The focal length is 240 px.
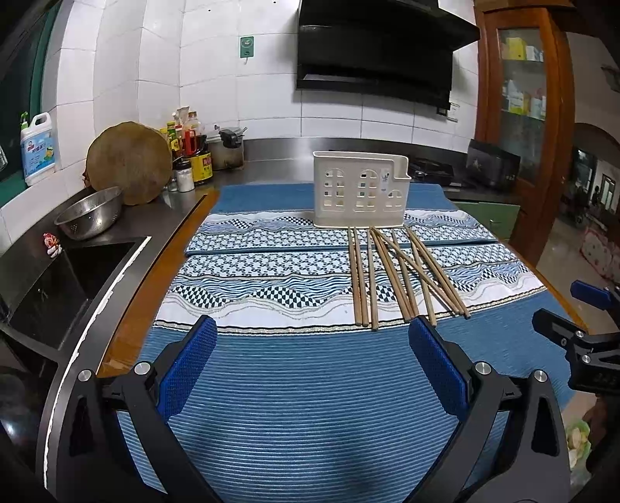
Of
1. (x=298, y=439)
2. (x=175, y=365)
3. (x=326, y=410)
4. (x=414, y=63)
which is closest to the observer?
(x=175, y=365)

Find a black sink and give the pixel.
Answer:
(57, 283)

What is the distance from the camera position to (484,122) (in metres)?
1.101

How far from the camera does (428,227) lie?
0.486 meters

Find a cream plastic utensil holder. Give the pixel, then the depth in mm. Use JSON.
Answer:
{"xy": [358, 189], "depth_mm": 430}

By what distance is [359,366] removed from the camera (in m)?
0.225

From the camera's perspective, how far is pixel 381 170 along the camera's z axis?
0.411 m

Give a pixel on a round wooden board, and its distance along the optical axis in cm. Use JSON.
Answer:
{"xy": [130, 163], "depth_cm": 59.0}

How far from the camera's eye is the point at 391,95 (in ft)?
3.380

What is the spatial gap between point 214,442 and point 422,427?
188 mm

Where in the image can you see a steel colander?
(91, 213)

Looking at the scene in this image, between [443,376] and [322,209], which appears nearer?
[443,376]

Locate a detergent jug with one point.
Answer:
(36, 149)

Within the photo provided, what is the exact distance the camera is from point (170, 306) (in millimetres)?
281

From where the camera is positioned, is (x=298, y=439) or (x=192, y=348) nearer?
(x=192, y=348)

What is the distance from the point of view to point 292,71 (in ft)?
3.158

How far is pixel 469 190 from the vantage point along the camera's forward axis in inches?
35.71

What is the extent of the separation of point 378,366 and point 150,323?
28.9 cm

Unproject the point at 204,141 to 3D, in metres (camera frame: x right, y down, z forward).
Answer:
(-0.415, -0.416, 0.777)

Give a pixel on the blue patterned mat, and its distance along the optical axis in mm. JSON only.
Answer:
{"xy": [271, 271], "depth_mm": 358}

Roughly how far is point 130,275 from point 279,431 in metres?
0.388

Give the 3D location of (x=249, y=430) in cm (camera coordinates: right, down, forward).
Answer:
(-5.6, 15.9, 16.2)

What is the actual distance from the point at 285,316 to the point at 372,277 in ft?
0.460
